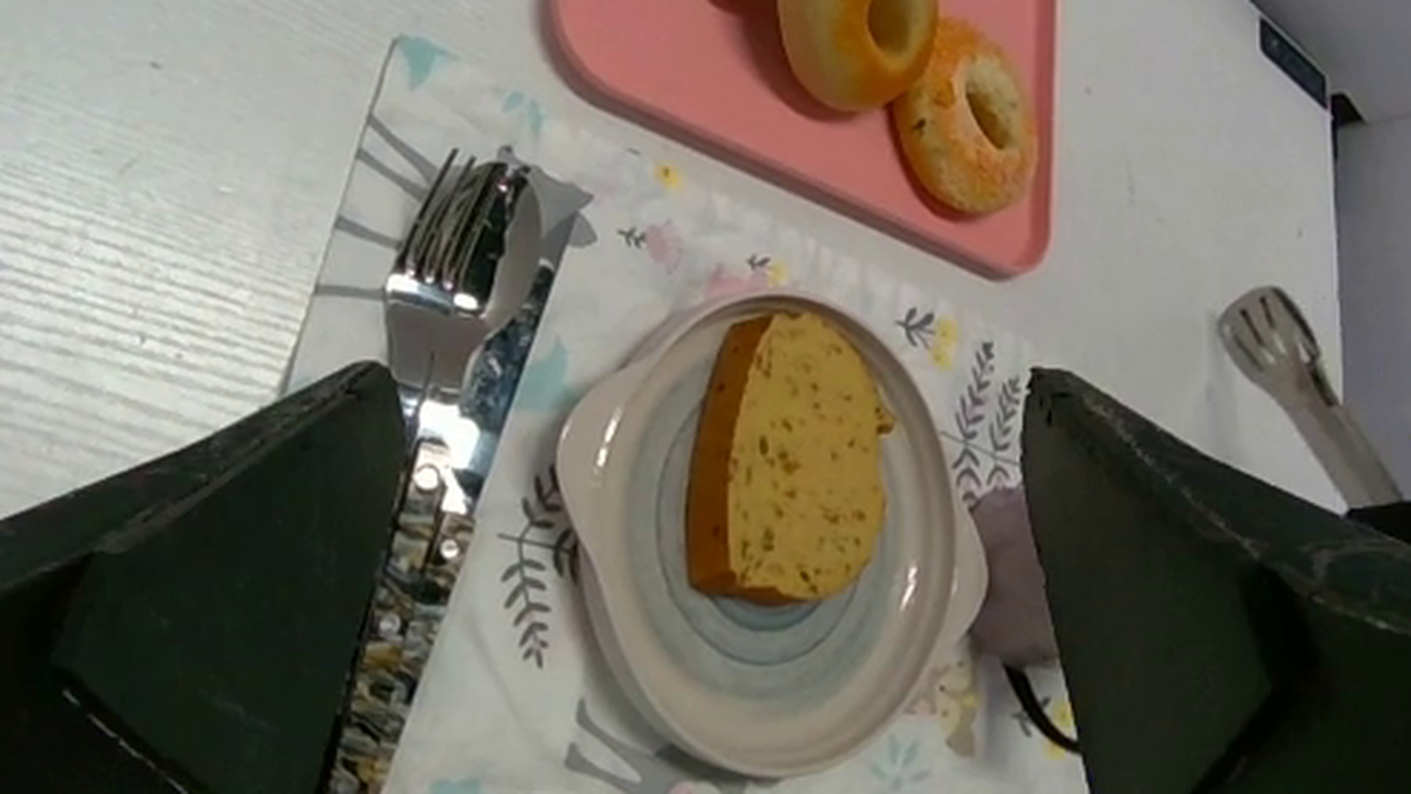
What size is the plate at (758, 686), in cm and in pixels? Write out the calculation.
True span ≈ 18.6 cm
Edges: (684, 318), (849, 753)
Apparent span = √((849 − 684)² + (753 − 318)²) = 465 px
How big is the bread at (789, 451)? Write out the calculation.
True span ≈ 11.1 cm
Edges: (780, 604), (798, 314)
Apparent span = √((798 − 780)² + (604 − 314)²) = 291 px
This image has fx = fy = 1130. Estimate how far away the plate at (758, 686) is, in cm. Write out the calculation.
Depth = focal length × true span / apparent span = 1130 × 18.6 / 465 = 45.2 cm
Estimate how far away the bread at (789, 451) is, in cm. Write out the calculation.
Depth = focal length × true span / apparent span = 1130 × 11.1 / 291 = 43.1 cm
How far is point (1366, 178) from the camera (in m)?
0.930
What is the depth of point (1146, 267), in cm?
68.1
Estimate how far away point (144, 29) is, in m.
0.345
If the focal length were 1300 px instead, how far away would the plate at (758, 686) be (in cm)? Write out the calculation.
Depth = focal length × true span / apparent span = 1300 × 18.6 / 465 = 52.0 cm
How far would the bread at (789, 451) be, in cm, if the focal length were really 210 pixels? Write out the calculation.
Depth = focal length × true span / apparent span = 210 × 11.1 / 291 = 8.0 cm
